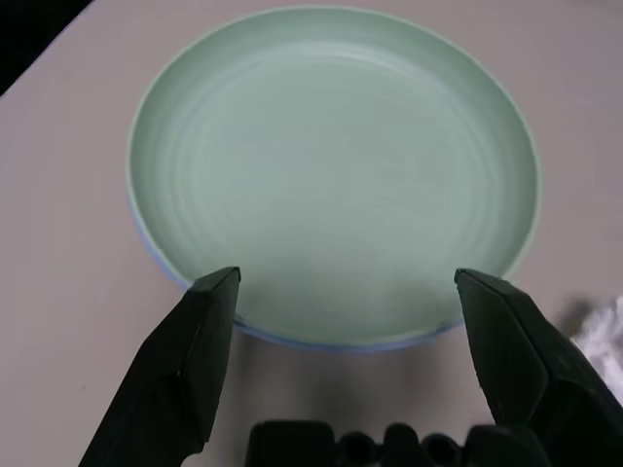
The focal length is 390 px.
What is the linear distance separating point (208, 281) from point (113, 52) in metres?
0.22

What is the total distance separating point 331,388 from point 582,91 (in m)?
0.26

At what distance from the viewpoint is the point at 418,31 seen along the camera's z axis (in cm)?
22.2

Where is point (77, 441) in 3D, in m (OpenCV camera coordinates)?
(-0.089, 0.078, 0.143)

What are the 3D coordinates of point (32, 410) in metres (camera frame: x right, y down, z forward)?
(-0.109, 0.068, 0.147)

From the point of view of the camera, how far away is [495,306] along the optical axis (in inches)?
3.72

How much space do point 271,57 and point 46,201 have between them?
0.15m

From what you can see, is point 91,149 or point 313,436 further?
point 91,149

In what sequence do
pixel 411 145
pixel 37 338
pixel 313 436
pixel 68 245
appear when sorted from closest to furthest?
pixel 313 436, pixel 37 338, pixel 68 245, pixel 411 145

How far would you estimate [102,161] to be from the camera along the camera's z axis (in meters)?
0.20

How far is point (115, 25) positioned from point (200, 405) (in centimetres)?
27.8

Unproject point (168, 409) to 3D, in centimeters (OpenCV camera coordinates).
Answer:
(-2.9, 3.5, 7.6)

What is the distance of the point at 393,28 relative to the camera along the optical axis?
22.8cm

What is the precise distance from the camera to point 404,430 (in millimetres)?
61

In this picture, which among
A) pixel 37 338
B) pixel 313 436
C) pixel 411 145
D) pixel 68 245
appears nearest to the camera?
pixel 313 436

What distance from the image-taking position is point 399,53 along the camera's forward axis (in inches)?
8.95

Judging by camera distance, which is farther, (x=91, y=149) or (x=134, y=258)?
(x=91, y=149)

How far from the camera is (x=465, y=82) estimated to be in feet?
0.69

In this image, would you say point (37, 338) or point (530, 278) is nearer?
point (37, 338)

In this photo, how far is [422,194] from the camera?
19.3cm

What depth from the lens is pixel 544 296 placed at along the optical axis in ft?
0.61

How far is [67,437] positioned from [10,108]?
18.8cm

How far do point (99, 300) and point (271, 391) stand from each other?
86 millimetres
